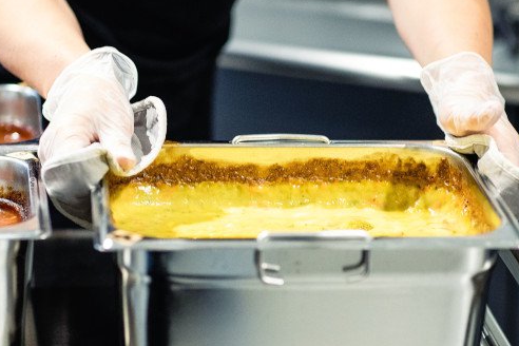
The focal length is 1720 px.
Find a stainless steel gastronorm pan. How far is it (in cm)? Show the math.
Location: (305, 312)
Endpoints: (125, 325), (482, 303)
Span in pixels = √((482 − 125)² + (325 − 303)²) = 358 px
Real span ≈ 27.0 cm
Depth = focal length × real span / span in pixels = 1720 × 27.0 / 358 = 129.7 cm
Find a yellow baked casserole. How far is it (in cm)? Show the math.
Location: (301, 191)
Endpoints: (111, 191), (487, 200)
Span in pixels = √((487 − 111)² + (200 − 191)²) = 376 px
Real span ≈ 32.6 cm
Depth = focal length × real span / span in pixels = 1720 × 32.6 / 376 = 149.1 cm
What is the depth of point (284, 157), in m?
1.499
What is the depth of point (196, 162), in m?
1.492
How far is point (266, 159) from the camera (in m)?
1.500
